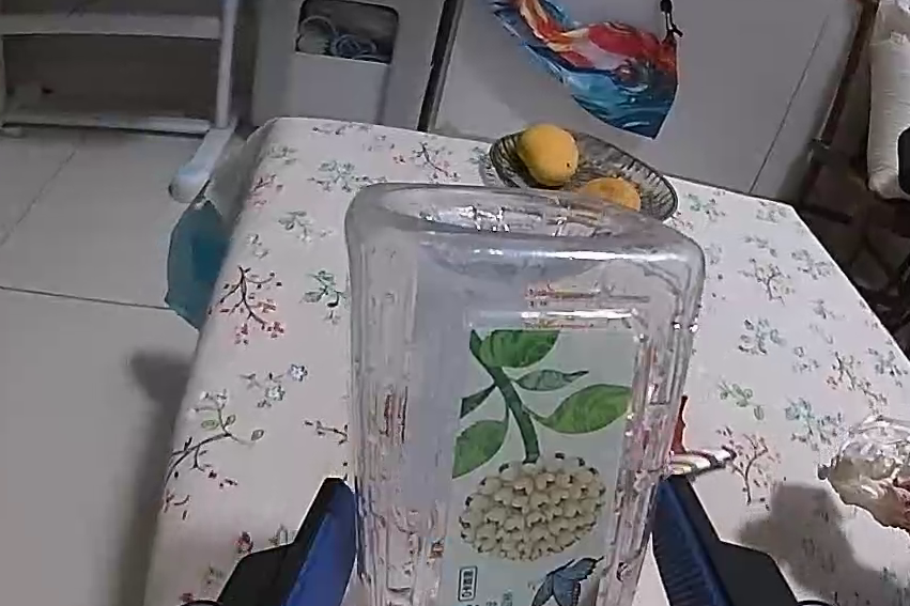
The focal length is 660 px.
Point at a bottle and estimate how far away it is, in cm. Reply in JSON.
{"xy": [524, 327], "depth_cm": 9.0}
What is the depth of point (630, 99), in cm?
126.1
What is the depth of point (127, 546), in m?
0.615
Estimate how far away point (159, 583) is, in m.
0.203
